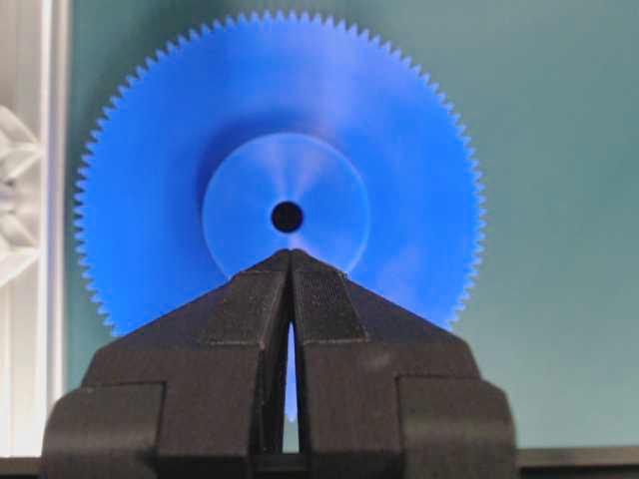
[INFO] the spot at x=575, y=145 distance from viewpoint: 0.276 m
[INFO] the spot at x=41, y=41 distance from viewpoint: 0.223 m
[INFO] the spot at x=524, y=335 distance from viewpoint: 0.274 m
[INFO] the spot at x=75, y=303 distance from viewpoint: 0.255 m
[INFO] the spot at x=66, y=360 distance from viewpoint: 0.254 m
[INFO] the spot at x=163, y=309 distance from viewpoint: 0.246 m
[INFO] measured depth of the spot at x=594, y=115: 0.276 m
